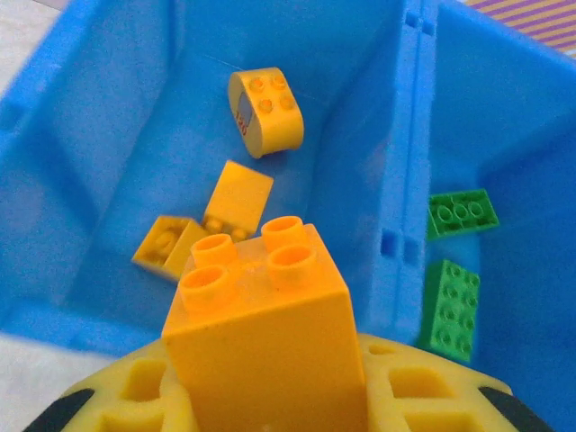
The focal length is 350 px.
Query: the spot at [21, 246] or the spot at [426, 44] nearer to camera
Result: spot at [21, 246]
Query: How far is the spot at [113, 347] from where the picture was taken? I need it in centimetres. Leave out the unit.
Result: 14.9
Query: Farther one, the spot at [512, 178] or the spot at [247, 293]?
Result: spot at [512, 178]
